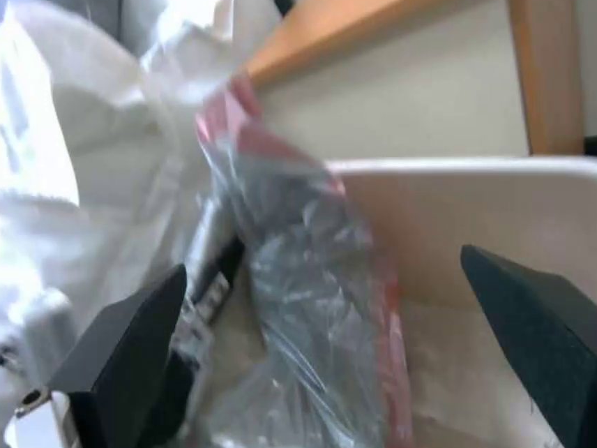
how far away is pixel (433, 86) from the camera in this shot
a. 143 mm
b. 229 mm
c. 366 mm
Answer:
c
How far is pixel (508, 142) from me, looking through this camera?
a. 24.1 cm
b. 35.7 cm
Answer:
b
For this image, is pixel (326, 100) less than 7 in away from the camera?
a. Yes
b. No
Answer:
b
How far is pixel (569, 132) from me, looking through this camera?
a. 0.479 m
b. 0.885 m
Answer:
a
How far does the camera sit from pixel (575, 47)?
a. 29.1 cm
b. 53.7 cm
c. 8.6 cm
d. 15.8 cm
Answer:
b
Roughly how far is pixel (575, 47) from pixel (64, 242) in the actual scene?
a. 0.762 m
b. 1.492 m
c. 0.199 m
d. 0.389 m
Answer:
a
